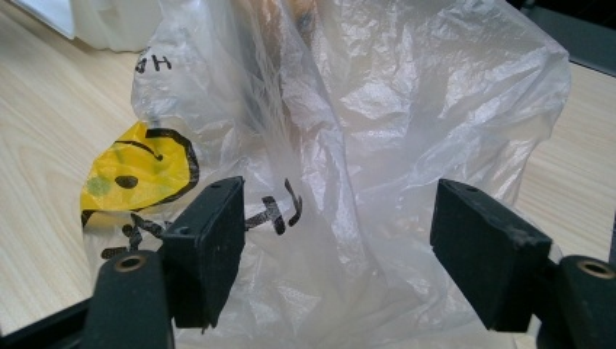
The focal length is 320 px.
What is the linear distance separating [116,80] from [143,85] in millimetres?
150

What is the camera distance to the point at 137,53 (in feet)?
1.158

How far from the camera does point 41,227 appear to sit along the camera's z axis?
8.20 inches

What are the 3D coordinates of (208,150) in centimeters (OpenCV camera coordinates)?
(-6.3, -1.5, 20.0)

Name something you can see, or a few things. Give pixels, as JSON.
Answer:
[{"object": "bag", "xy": [378, 146]}]

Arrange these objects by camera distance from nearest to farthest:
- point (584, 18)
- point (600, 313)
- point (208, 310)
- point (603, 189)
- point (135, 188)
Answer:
1. point (600, 313)
2. point (208, 310)
3. point (135, 188)
4. point (603, 189)
5. point (584, 18)

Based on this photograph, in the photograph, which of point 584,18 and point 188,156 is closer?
point 188,156

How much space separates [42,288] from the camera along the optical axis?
183 millimetres

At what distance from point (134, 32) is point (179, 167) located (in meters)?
0.229

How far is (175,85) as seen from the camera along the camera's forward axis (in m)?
0.204

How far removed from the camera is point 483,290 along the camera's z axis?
3.00 inches

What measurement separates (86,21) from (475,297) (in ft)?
1.291

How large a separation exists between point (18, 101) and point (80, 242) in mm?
182

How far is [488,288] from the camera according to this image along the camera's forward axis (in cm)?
7.4

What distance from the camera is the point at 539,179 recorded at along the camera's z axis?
0.894 feet

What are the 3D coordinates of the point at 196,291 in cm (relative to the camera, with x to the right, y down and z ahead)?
(-2.5, 2.6, 7.0)

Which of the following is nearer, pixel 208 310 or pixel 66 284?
pixel 208 310

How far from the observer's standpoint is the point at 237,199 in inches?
3.76
